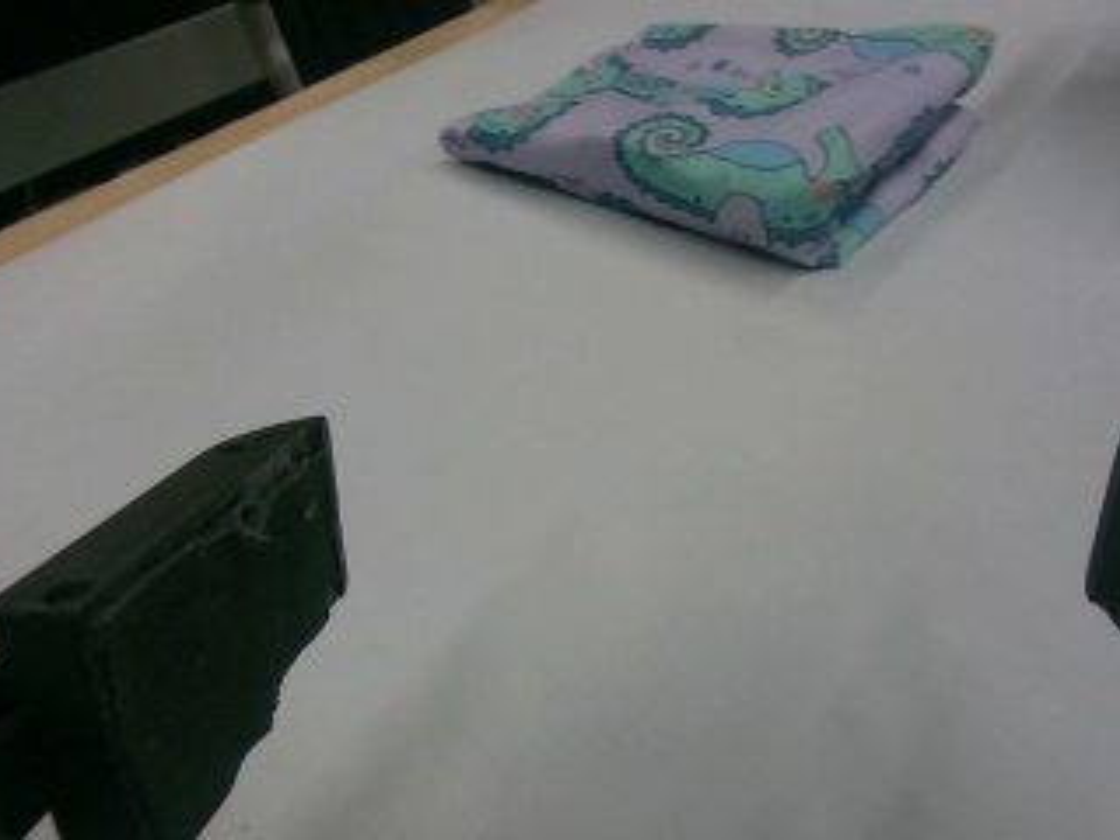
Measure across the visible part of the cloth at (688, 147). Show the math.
Real span ≈ 23.5 cm
Opposite edges: (446, 147), (960, 147)
Span in the image = 960 − 446 = 514 px
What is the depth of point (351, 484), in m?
0.229
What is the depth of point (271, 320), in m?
0.297
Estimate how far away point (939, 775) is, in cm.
15.4
